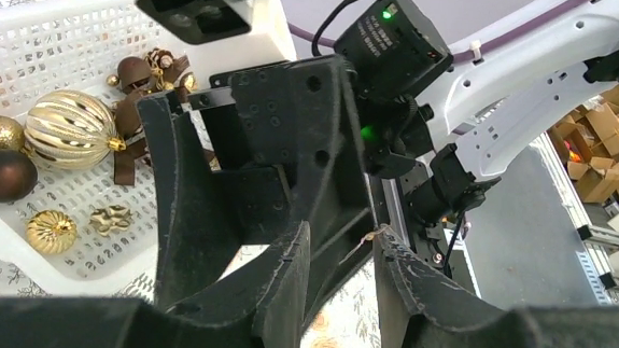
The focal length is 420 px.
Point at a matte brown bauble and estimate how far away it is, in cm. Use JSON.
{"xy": [16, 169], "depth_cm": 36.3}
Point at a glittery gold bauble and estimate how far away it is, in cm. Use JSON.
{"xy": [53, 232], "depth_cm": 36.4}
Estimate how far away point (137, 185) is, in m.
0.455
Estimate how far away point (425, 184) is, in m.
0.644
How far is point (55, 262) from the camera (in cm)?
38.0
